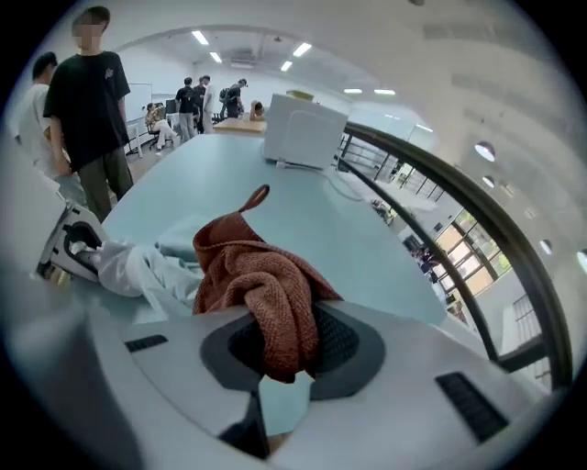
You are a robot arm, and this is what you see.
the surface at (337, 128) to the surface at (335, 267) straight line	52cm
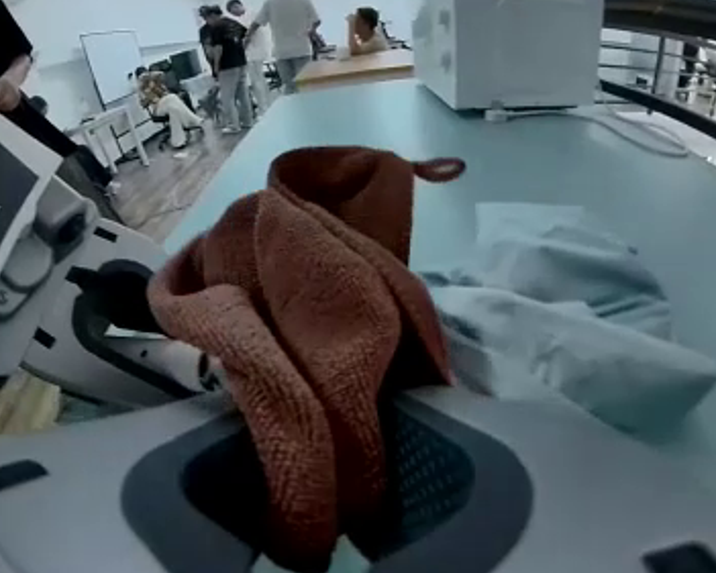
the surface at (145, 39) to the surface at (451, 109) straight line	543cm
